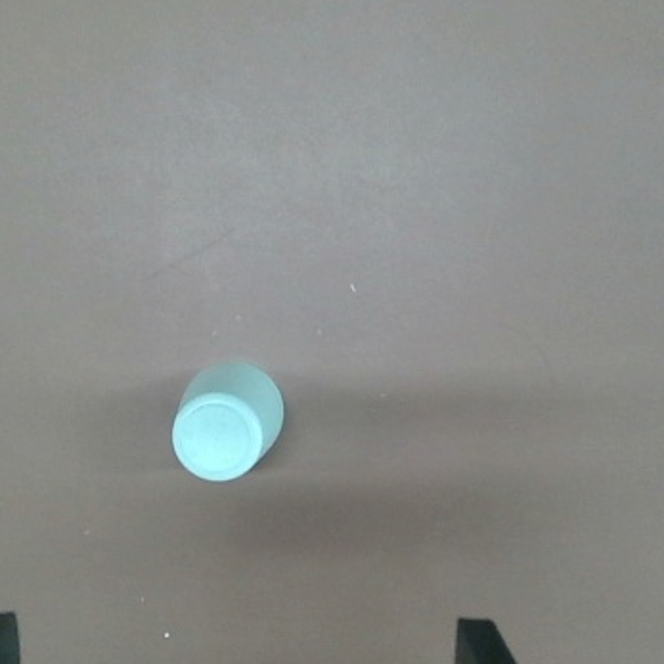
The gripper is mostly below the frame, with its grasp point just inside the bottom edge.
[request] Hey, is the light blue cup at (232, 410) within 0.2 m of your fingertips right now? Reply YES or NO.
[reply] NO
